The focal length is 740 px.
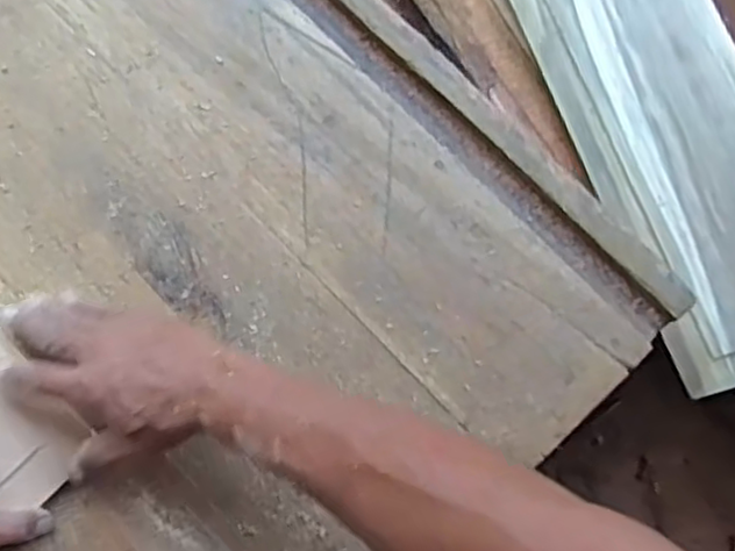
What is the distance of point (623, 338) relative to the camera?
606mm

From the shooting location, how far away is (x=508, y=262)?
599mm

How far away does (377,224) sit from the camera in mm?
586

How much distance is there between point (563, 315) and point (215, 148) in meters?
0.295

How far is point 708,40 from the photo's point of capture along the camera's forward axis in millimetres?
818

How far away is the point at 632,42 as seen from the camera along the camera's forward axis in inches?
32.20

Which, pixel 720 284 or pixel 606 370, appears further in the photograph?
pixel 720 284

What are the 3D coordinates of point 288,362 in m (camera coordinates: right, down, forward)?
(-0.062, 0.064, 0.558)

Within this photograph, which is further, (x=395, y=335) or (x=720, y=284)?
(x=720, y=284)

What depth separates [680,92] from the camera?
2.660ft

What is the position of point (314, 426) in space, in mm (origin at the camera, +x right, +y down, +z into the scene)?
(-32, 83, 417)

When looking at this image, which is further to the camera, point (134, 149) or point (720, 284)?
point (720, 284)

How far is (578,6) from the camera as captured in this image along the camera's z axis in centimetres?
82.6

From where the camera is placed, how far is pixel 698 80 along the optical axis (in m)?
0.813

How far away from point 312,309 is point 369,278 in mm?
50

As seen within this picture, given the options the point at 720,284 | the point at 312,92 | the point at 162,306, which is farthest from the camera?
the point at 720,284

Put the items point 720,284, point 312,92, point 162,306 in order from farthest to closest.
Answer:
point 720,284 > point 312,92 > point 162,306

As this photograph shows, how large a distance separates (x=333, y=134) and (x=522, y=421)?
258 millimetres

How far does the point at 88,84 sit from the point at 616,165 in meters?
0.528

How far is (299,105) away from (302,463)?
0.294m

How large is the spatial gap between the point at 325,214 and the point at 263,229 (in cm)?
4.9

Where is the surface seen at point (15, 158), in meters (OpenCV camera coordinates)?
(-0.279, -0.093, 0.543)

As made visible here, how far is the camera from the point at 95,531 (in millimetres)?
519
